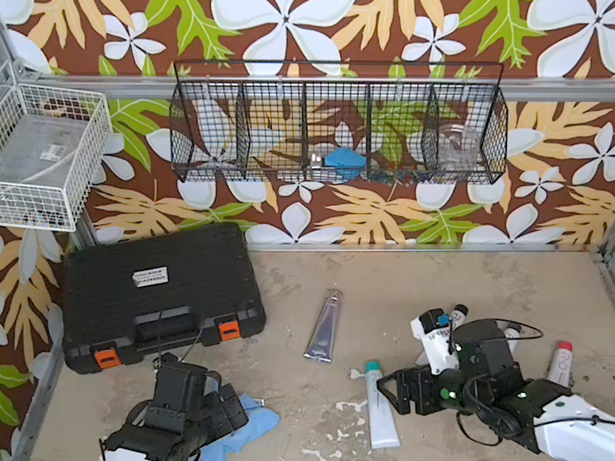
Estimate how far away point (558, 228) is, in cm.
124.9
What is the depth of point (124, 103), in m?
0.995
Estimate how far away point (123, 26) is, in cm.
88.4
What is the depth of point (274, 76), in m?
0.945
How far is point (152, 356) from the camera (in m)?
1.043
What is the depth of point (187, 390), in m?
0.690
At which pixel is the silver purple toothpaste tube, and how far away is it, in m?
(319, 348), 1.057 m
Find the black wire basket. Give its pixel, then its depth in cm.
(289, 121), 100.4 cm
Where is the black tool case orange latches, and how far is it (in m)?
(145, 294), 1.044 m
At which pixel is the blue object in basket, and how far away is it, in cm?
(349, 162), 96.0 cm
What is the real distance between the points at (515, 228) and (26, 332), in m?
1.043
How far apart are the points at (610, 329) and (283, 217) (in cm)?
73.2
